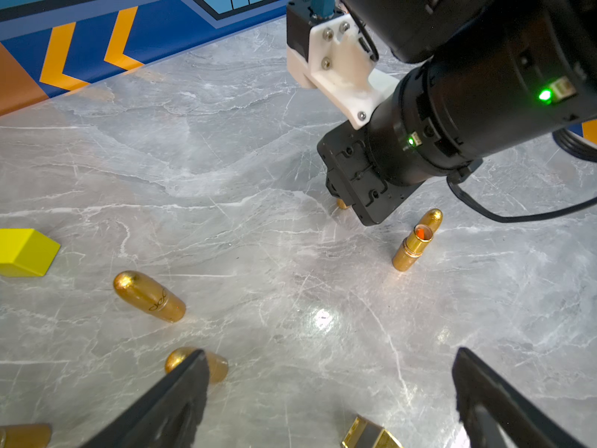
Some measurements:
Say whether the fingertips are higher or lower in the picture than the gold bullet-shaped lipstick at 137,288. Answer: lower
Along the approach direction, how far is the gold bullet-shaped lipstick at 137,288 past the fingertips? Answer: ~6.1 centimetres
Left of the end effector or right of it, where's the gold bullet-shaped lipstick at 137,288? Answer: left
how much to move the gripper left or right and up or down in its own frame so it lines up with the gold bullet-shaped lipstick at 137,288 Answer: 12.3 centimetres to the left and 2.0 centimetres down
